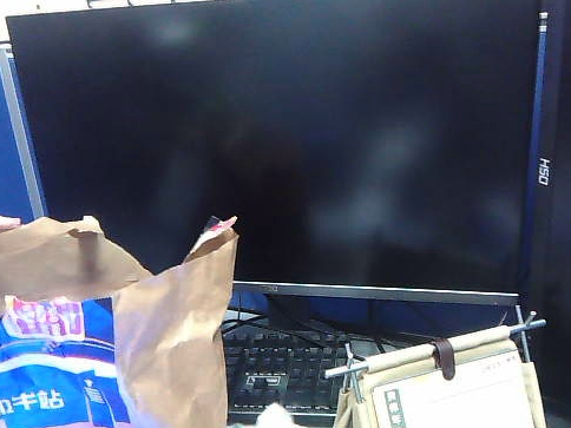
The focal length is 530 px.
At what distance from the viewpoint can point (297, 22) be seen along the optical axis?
1.920 ft

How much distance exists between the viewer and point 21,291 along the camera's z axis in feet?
1.66

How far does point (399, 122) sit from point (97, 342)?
383 millimetres

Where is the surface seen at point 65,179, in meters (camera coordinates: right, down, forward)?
(-0.291, -0.045, 0.721)

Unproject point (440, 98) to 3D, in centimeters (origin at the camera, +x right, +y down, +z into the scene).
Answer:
(16.8, -12.5, 58.0)

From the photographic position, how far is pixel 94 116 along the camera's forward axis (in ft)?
2.23

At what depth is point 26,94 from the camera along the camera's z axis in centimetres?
68.9

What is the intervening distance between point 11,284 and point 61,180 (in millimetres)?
249

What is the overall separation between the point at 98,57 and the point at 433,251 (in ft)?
1.52

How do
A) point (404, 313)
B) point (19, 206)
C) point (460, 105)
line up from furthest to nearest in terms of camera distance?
point (19, 206)
point (404, 313)
point (460, 105)

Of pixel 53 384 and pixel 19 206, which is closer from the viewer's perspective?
pixel 53 384

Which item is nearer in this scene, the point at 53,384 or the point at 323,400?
the point at 53,384

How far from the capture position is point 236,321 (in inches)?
32.26

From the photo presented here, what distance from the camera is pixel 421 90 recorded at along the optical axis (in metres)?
0.58

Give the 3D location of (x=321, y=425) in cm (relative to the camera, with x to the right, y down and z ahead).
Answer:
(4.3, 25.1, 63.3)

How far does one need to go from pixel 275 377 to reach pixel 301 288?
120 mm

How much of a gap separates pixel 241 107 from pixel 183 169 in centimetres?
11.2

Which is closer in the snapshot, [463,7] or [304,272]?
[463,7]

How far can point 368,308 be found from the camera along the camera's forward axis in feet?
2.52

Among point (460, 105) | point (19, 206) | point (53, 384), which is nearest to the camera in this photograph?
point (53, 384)

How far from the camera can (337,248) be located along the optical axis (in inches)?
26.45

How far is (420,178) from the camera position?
2.026ft

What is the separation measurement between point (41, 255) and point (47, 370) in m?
0.11
